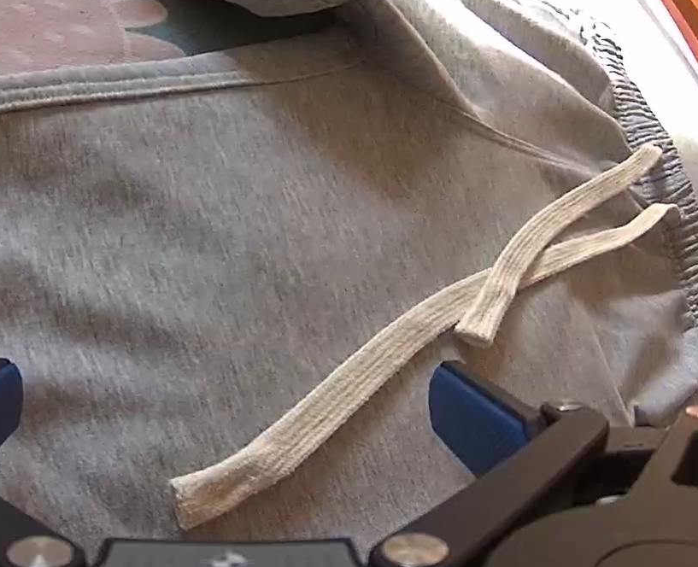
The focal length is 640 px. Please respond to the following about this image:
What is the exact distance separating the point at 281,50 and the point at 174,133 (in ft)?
0.252

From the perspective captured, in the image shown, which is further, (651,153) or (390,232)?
(651,153)

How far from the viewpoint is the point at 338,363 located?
218mm

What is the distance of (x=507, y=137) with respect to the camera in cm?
32.5

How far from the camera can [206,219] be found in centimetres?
20.6

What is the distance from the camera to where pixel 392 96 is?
0.287 m

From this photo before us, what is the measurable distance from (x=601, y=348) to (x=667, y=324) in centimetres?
8.6

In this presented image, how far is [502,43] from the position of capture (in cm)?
36.8

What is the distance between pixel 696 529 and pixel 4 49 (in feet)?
0.757

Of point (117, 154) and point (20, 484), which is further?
point (117, 154)

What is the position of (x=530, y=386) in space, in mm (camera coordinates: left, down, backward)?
(-81, 46, -272)

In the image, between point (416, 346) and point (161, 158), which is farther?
point (416, 346)

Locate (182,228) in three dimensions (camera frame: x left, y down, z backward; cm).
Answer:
(5.3, -1.7, -19.9)

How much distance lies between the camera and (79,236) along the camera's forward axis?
0.588ft

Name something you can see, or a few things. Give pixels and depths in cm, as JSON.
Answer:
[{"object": "drawstring", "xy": [372, 366], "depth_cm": 22.2}]

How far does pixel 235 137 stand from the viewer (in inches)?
8.88

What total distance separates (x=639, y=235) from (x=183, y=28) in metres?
0.281

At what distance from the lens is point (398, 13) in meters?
0.260
